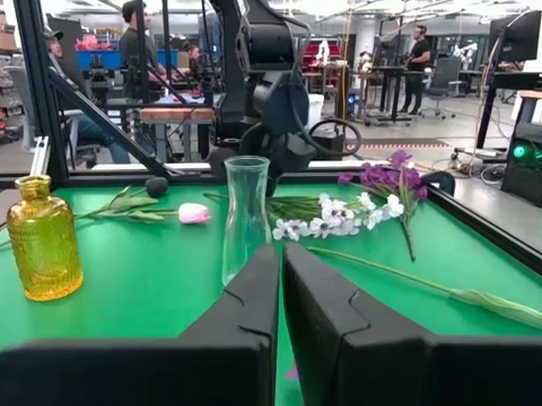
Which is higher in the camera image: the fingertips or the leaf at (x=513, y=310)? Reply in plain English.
The fingertips are higher in the camera image.
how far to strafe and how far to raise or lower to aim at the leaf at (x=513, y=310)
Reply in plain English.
Just 26.2 centimetres to the right and 17.2 centimetres down.
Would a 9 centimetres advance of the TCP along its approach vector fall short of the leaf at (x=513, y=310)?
yep
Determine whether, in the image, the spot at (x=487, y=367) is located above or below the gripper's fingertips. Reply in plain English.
In the image, the spot at (x=487, y=367) is below the gripper's fingertips.
